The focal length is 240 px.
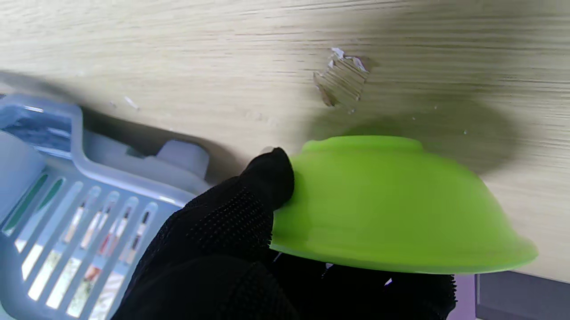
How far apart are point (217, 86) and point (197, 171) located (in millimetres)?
123

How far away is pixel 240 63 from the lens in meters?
0.128

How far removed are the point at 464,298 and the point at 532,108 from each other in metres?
0.474

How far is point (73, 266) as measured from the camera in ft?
0.656

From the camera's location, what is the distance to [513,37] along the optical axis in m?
0.080

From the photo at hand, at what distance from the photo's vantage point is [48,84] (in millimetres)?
224

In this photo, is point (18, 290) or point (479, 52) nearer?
point (479, 52)

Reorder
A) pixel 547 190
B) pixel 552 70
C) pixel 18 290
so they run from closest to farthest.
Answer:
1. pixel 552 70
2. pixel 547 190
3. pixel 18 290

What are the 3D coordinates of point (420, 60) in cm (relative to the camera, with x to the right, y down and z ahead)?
(5.8, -4.2, 9.8)

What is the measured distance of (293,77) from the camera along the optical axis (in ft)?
0.418

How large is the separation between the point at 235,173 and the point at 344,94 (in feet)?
0.732

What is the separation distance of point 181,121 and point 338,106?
14.4 centimetres

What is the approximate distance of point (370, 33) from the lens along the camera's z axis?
93 mm

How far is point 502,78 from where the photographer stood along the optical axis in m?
0.095

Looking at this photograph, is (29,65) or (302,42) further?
(29,65)

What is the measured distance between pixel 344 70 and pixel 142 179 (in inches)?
7.49

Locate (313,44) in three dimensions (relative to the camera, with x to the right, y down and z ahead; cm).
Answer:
(1.6, -5.2, 10.5)

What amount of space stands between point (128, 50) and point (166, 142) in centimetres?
14.7

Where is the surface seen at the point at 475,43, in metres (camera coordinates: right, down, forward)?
(0.071, -0.043, 0.086)

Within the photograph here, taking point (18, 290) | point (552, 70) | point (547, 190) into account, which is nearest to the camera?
point (552, 70)

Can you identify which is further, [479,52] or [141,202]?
[141,202]

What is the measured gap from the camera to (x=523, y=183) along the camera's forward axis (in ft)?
0.520

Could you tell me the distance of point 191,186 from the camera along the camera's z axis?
0.231 meters
